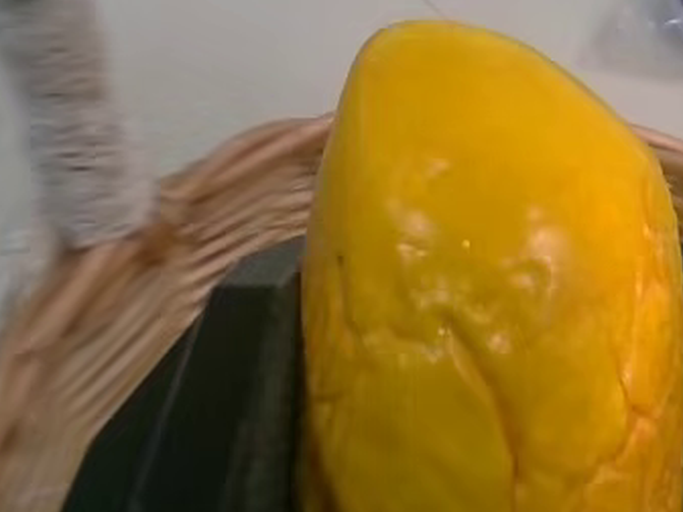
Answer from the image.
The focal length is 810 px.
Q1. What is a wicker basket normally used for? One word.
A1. Storage

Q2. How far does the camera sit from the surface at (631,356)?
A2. 6.4 cm.

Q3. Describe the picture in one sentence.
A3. A close-up of a shiny, wrinkled yellow-orange object shaped like a fruit, next to a dark angular object, with a woven basket behind them on a pale surface.

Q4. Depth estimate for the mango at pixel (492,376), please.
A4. 6.2 cm.

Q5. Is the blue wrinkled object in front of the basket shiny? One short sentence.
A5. It's shiny, but it's yellow-orange rather than blue.

